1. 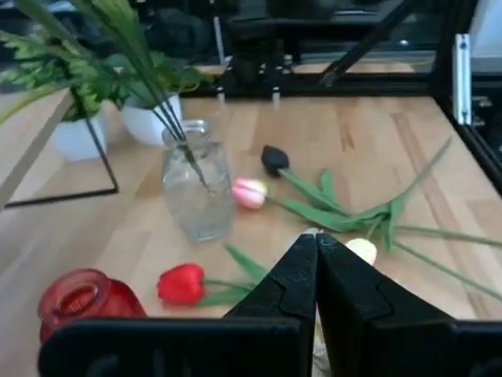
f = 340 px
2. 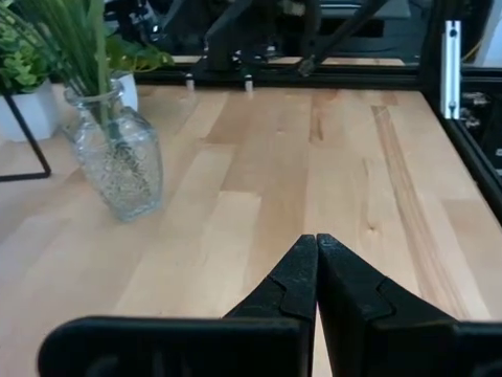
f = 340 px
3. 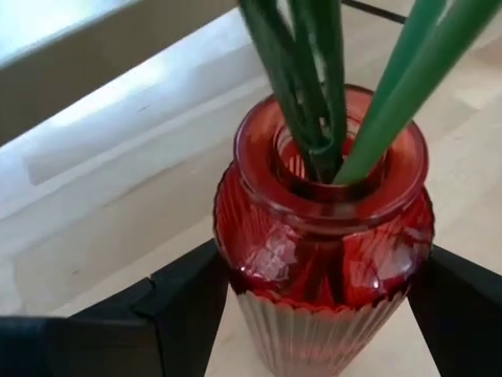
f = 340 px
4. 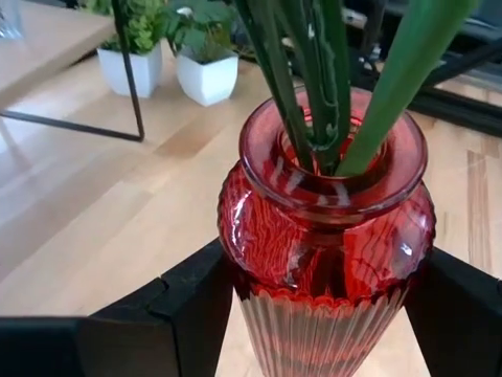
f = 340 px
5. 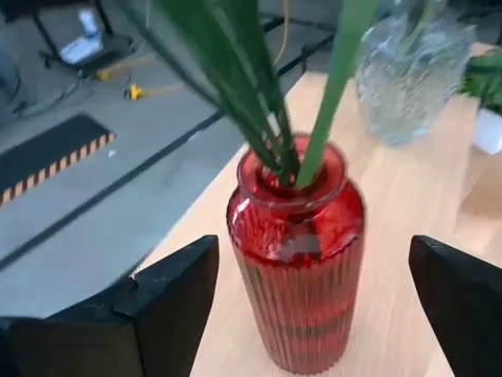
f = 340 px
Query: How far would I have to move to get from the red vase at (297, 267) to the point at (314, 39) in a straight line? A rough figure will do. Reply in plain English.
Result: Around 315 cm.
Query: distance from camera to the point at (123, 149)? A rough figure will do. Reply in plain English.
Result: About 213 cm from the camera.
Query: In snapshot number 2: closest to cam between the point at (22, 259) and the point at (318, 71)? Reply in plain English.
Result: The point at (22, 259) is in front.
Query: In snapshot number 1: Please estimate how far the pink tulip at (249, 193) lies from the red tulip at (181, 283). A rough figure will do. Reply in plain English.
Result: Estimated: 14 cm.
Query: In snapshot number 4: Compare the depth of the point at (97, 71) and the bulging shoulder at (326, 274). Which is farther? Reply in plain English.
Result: The point at (97, 71) is more distant.
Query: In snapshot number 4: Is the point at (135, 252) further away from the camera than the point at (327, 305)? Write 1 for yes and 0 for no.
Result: 1
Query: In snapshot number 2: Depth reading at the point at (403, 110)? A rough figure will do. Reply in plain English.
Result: It's roughly 52 cm from the lens.
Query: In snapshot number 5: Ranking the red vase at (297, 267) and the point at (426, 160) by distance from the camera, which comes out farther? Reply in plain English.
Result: My answer is the point at (426, 160).
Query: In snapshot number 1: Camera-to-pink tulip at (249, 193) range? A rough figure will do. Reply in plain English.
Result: 41 cm, roughly.
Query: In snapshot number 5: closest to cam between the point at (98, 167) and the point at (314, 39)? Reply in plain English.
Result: That would be the point at (98, 167).
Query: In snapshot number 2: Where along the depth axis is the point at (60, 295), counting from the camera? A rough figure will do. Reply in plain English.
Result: About 28 cm from the camera.
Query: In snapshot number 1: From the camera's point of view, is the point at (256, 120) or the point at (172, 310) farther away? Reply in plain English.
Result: The point at (256, 120).
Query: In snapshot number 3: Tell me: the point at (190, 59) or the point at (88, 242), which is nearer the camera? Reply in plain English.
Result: The closer one is the point at (88, 242).
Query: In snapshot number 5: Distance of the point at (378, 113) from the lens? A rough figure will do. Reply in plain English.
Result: The depth is 29 cm.
